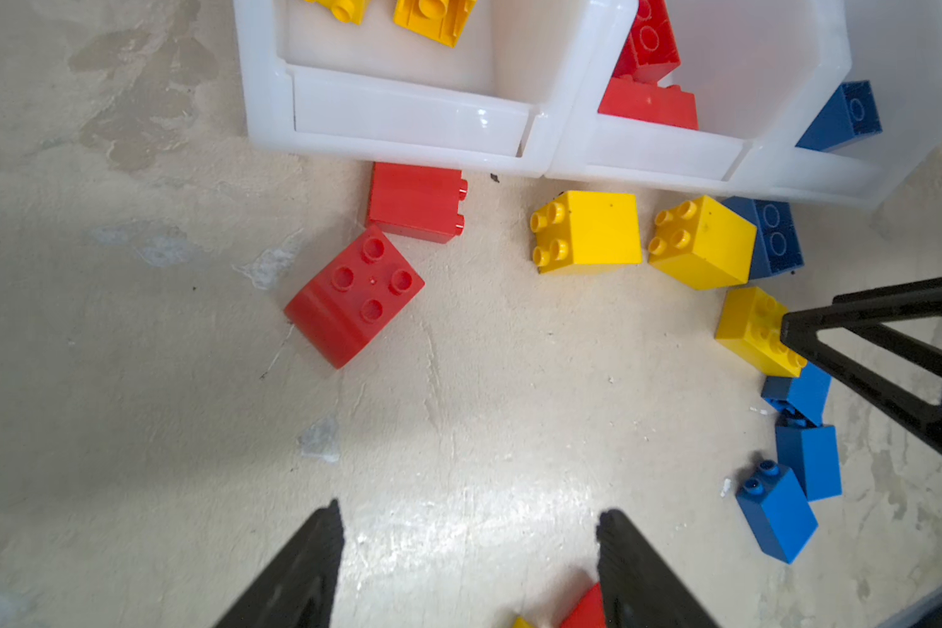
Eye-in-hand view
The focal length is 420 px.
Considering the blue lego at (772, 499) and the yellow brick at (700, 249), the object farther from the gripper's fingertips is the blue lego.
The blue lego at (772, 499) sits, compared with the red lego at (360, 291), to the right in the photo.
The vertical direction in the picture that takes the blue lego at (772, 499) to the red lego at (360, 291) is up.
